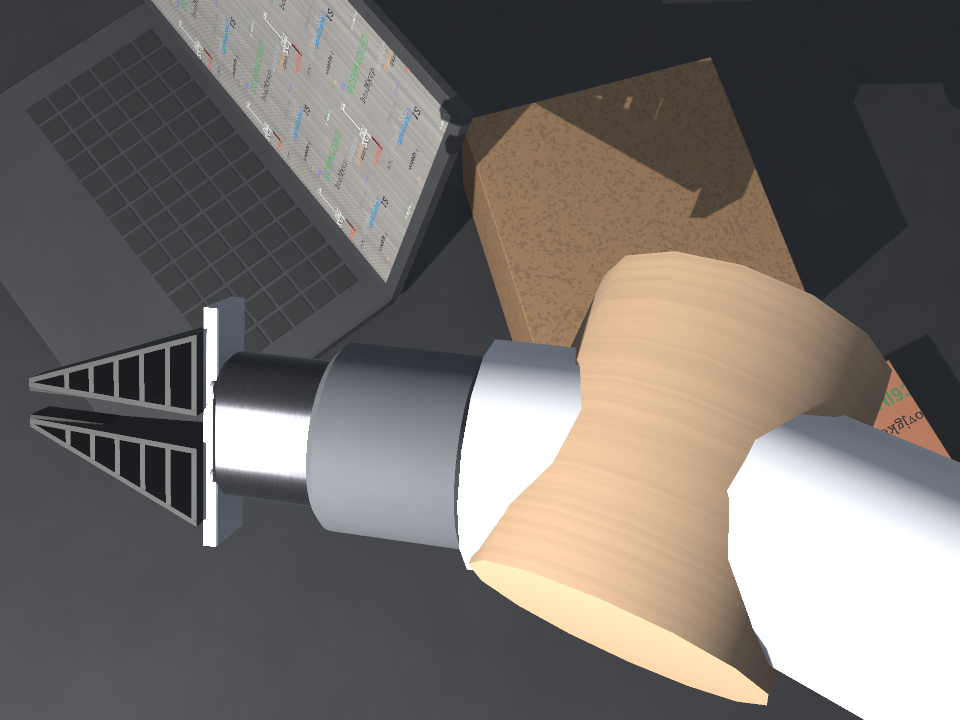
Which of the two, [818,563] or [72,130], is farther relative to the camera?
[72,130]

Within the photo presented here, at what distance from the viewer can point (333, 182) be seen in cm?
84.8

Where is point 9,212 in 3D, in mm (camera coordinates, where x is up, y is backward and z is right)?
(106, -883, -340)

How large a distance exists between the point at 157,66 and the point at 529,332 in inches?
14.73

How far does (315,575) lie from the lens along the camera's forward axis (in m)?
0.813

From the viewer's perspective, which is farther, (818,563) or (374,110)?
(374,110)

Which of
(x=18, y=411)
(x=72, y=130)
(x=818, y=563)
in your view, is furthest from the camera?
(x=72, y=130)

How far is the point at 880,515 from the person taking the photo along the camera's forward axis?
0.349 metres

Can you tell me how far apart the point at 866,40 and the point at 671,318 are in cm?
63.9

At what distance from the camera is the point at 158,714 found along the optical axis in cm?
78.4

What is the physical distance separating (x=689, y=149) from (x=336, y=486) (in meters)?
0.464

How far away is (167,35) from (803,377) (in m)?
0.688

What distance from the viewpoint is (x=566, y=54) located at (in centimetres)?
93.8

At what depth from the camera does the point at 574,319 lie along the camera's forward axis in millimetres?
767

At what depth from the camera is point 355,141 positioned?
0.803 metres

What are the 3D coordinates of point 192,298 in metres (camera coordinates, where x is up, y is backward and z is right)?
(0.043, -0.861, -0.202)

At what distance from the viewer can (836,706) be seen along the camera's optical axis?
786 mm
